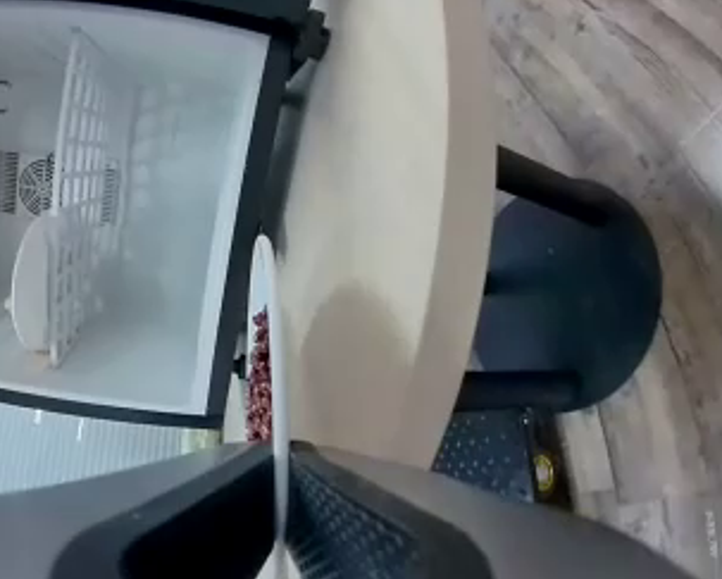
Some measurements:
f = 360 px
Going straight from point <444, 358> to the dark pedestal @ <577, 296> covers 829 mm.
Point <427, 453> is at a depth of 134 mm.
Seen from the camera, point <1, 432> lies at a depth of 688 mm.
